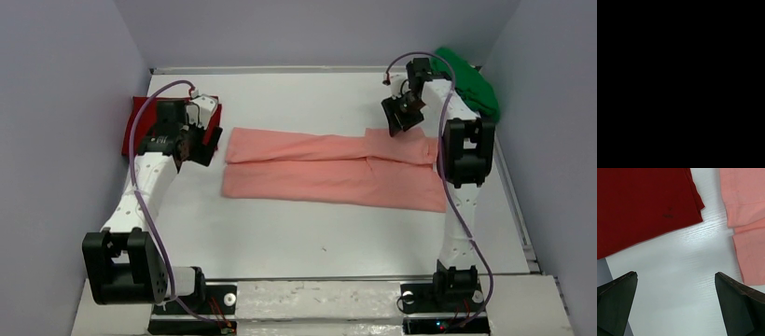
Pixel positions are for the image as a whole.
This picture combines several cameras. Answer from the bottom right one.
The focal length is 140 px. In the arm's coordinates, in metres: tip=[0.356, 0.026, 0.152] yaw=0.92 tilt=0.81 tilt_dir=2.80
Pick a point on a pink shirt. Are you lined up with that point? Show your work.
Pink shirt: pixel (762, 223)
Spot straight below the gripper: (699, 257)
Error right in the picture ≈ 0.105 m
Error up in the picture ≈ 0.061 m
Picture right, in the arm's axes = (cos(yaw), sin(yaw)) = (cos(0.92), sin(0.92)) = (0.606, 0.796)
Picture up, in the arm's axes = (-sin(yaw), cos(yaw)) = (-0.796, 0.606)
Move = error right * picture right + error up * picture up = 0.105 * (0.606, 0.796) + 0.061 * (-0.796, 0.606) = (0.015, 0.121) m
Target = tip + move = (0.356, 0.026) + (0.015, 0.121) = (0.371, 0.147) m
Distance to move = sqrt(0.015^2 + 0.121^2) = 0.122 m
Lined up (within 0.02 m)? 0.122 >= 0.02, so no
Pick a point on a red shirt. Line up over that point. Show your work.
Red shirt: pixel (636, 204)
Spot straight below the gripper: (699, 257)
Error right in the picture ≈ -0.115 m
Error up in the picture ≈ 0.101 m
Picture right, in the arm's axes = (cos(yaw), sin(yaw)) = (cos(0.92), sin(0.92)) = (0.606, 0.796)
Picture up, in the arm's axes = (-sin(yaw), cos(yaw)) = (-0.796, 0.606)
Move = error right * picture right + error up * picture up = -0.115 * (0.606, 0.796) + 0.101 * (-0.796, 0.606) = (-0.150, -0.030) m
Target = tip + move = (0.356, 0.026) + (-0.150, -0.030) = (0.206, -0.004) m
Distance to move = sqrt((-0.150)^2 + (-0.030)^2) = 0.153 m
Lined up already (within 0.02 m)? 0.153 >= 0.02, so no
